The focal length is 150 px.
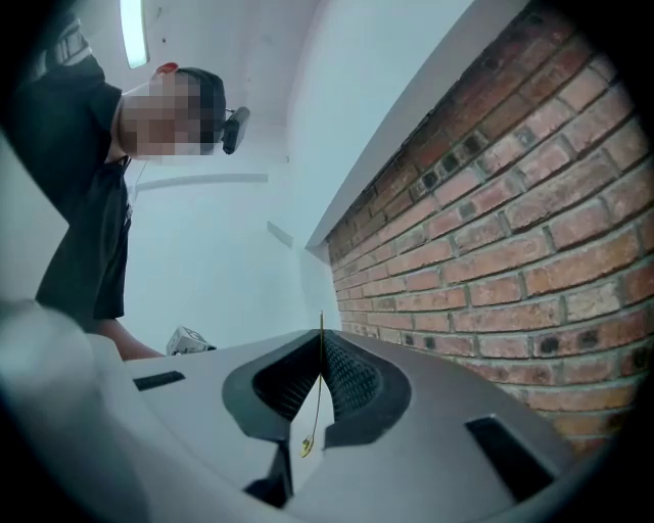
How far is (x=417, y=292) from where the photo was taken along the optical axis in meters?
0.398

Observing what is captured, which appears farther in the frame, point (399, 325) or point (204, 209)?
point (204, 209)

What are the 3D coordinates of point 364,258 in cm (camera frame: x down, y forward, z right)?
(0.1, 63.7, 15.6)

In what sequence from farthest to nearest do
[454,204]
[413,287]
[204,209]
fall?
[204,209]
[413,287]
[454,204]

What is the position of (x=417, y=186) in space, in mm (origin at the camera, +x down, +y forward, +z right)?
(-198, 364, 247)

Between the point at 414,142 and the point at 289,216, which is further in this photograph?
the point at 289,216

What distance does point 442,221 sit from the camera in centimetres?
31.4

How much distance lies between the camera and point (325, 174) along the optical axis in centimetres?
56.1

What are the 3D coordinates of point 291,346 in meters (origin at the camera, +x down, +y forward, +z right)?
(0.051, 0.081, -0.020)

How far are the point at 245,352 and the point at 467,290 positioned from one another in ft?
1.320

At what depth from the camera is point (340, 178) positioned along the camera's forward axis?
0.460 m

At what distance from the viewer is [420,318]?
38.5cm

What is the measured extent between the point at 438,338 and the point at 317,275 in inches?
28.16

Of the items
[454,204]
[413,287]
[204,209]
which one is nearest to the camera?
[454,204]

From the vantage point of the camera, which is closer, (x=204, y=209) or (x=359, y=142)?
(x=359, y=142)

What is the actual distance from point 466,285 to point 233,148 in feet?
1.933

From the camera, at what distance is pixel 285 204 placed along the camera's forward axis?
1.040 meters

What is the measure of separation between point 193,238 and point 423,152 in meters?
1.229

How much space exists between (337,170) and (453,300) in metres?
0.504

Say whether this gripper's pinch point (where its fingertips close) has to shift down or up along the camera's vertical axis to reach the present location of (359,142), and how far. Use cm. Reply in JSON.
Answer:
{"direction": "up", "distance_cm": 36.1}

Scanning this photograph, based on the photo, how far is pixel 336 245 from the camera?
0.875 meters

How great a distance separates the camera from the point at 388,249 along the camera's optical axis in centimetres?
49.8

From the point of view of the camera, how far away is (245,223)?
0.927m

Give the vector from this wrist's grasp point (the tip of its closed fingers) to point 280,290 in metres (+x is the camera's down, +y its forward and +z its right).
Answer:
(0.130, 0.748, -0.260)

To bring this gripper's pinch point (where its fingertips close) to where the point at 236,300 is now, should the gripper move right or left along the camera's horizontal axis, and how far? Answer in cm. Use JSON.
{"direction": "left", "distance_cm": 49.7}

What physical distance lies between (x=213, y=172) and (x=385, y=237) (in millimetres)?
1392

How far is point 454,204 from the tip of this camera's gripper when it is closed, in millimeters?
384
